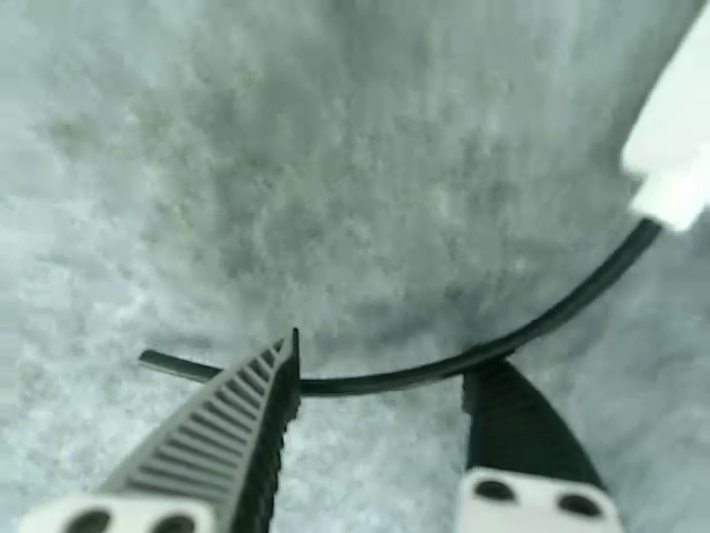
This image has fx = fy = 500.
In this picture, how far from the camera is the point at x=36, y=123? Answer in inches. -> 4.6
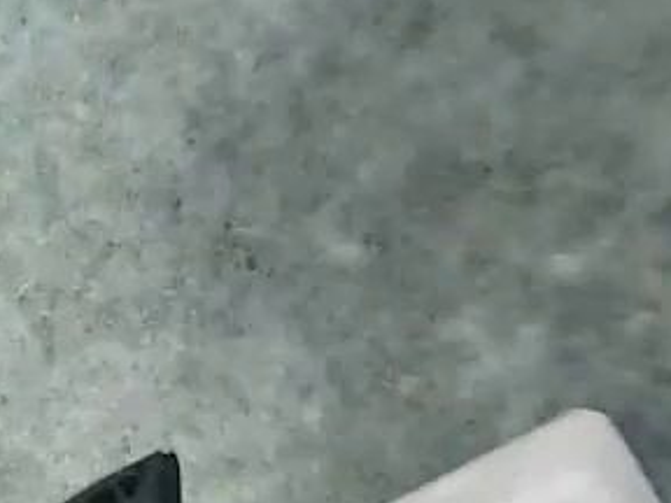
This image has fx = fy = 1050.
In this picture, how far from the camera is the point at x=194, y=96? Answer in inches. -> 5.8
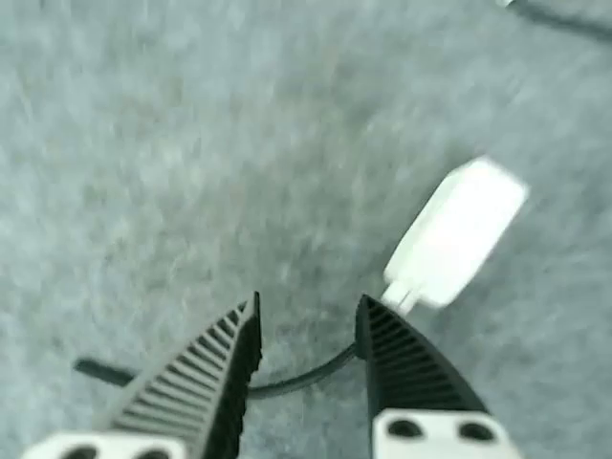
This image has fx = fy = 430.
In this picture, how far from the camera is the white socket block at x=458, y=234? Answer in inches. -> 5.7
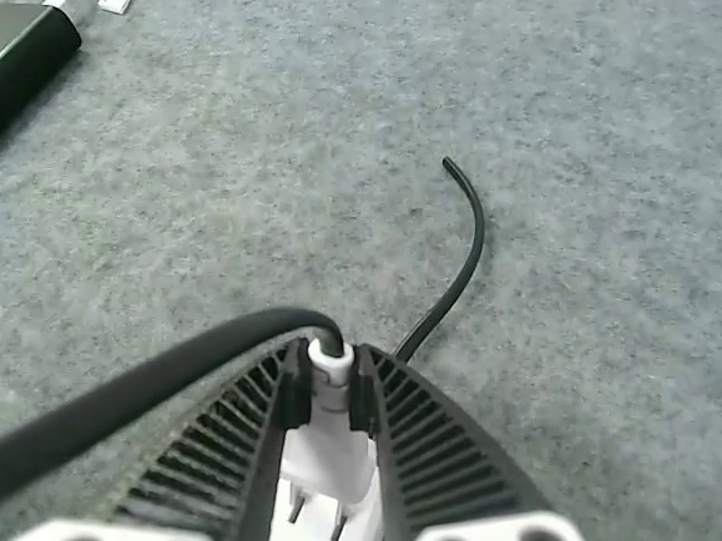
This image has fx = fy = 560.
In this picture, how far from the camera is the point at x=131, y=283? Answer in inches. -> 8.7
